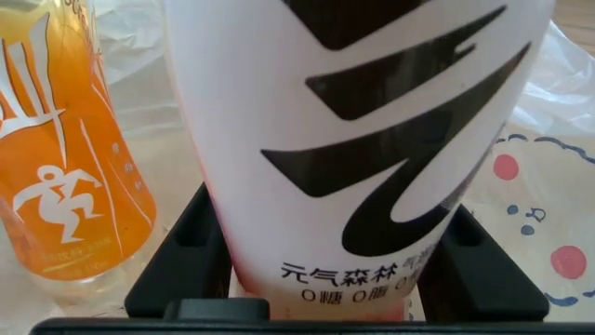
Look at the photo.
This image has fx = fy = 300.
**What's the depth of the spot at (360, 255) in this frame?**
about 65 millimetres

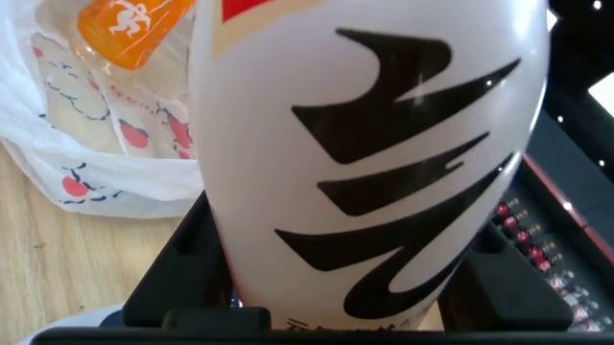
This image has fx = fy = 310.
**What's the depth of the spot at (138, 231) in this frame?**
about 240 millimetres

